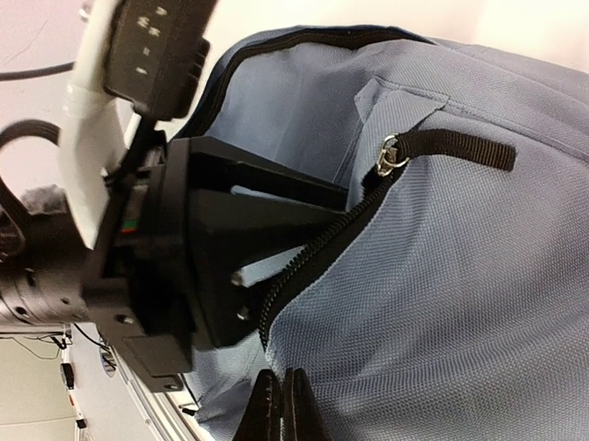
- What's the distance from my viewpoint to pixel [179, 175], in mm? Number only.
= 102
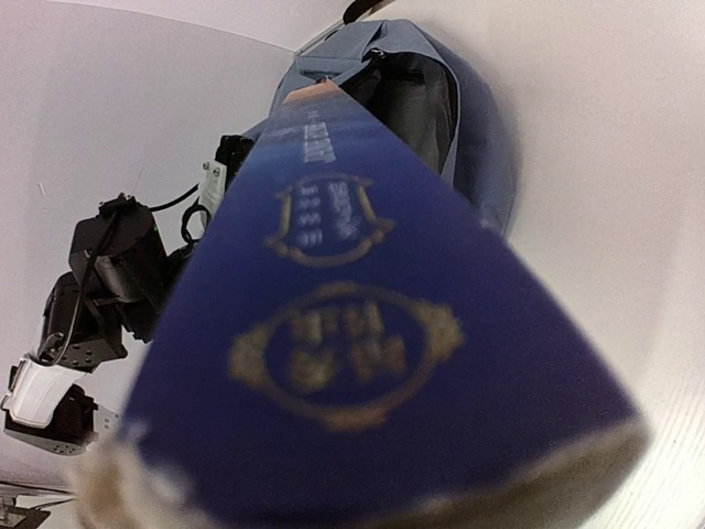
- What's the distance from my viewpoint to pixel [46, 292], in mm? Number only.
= 574
